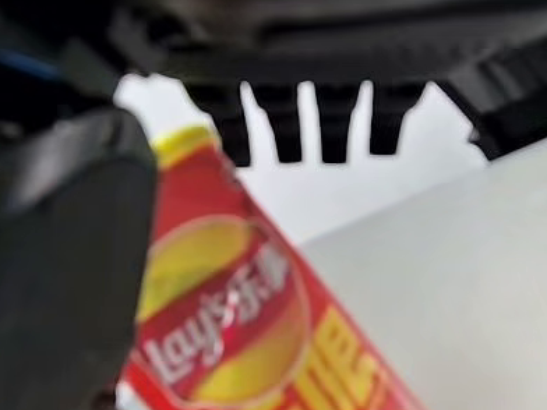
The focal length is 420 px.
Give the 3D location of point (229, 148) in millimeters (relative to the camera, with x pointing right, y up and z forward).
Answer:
(-14, 18, 134)

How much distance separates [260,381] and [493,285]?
27.7 cm

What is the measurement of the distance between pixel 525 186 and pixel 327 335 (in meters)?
0.380

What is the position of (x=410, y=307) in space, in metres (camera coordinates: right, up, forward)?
(0.134, -0.099, 0.404)

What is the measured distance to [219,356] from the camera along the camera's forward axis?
0.389ft

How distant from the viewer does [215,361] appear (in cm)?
11.9

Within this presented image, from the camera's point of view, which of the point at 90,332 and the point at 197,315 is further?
the point at 197,315

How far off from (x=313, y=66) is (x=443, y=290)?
1.193 feet

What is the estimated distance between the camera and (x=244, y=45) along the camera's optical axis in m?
0.062

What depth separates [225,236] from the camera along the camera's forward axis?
0.124 m

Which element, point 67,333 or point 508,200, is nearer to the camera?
point 67,333

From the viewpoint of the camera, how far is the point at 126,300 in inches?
3.36

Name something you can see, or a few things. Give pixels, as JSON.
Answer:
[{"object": "can", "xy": [285, 384]}]

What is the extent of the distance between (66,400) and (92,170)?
4.1cm

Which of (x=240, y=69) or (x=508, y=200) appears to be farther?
(x=508, y=200)

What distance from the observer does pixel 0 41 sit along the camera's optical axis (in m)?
0.059

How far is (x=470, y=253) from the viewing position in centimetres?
39.4

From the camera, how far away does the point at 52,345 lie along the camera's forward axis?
0.071 m
